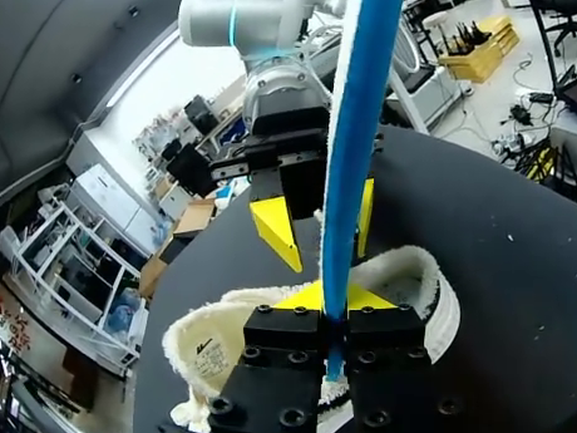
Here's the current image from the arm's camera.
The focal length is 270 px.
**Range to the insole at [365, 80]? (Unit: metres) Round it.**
0.04 metres

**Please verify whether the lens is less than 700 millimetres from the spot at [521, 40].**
no

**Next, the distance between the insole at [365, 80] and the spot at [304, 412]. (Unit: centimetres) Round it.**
8 centimetres

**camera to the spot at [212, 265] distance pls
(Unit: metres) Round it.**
0.48 metres

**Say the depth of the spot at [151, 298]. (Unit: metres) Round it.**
1.63 metres

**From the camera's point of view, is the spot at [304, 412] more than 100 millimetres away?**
no

